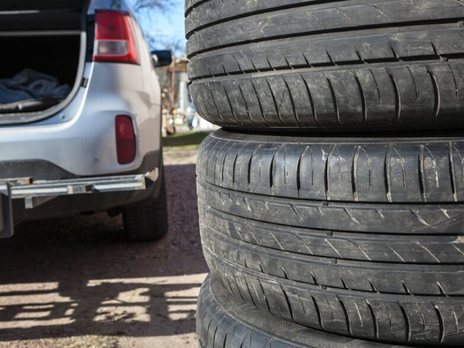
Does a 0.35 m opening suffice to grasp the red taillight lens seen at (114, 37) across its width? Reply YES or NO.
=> YES
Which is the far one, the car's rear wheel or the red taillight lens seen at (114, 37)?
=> the car's rear wheel
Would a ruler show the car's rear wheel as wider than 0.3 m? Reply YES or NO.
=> NO
